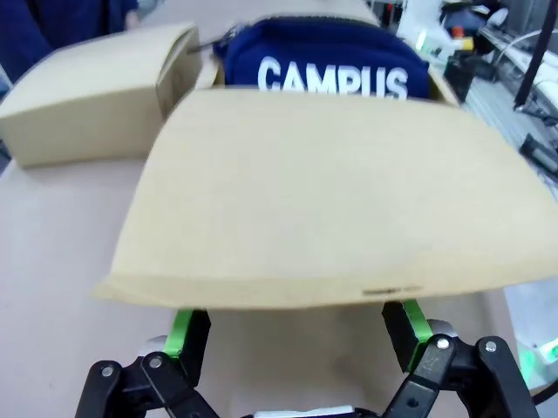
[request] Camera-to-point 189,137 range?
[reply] 18.7 cm
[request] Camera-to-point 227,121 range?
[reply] 20.1 cm
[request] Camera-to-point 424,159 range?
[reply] 16.2 cm
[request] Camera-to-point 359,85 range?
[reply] 28.9 cm
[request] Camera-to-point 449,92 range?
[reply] 26.7 cm
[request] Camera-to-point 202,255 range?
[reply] 12.2 cm
